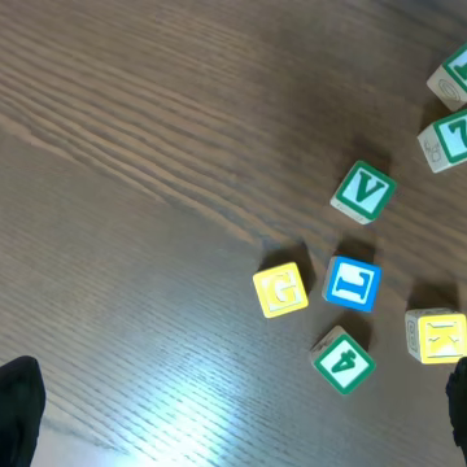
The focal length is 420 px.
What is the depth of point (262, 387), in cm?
30.3
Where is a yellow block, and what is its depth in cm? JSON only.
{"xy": [280, 289], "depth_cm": 27.6}
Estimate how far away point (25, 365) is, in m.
0.091
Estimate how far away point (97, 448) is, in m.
0.312
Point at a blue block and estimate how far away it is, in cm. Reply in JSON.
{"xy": [352, 283], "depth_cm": 27.1}
